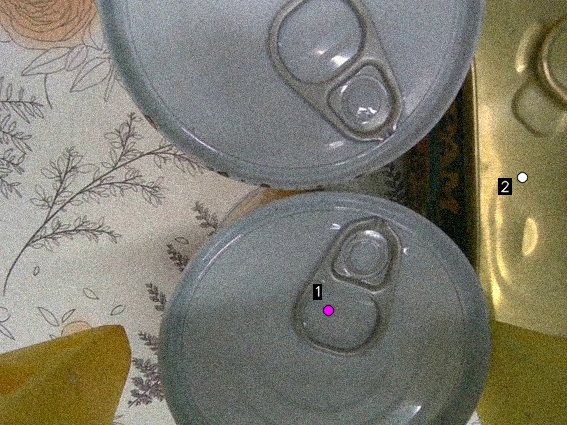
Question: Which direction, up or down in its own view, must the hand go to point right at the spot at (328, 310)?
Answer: I'd say up.

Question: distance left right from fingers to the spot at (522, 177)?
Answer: From here, 5.7 centimetres to the right.

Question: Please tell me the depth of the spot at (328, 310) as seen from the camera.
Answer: 7.7 centimetres, roughly.

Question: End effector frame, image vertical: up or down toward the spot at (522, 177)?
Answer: Go up.

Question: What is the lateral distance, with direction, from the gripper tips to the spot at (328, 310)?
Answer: Looks like 0.8 centimetres to the right.

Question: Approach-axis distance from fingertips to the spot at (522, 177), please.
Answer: 1.1 centimetres.

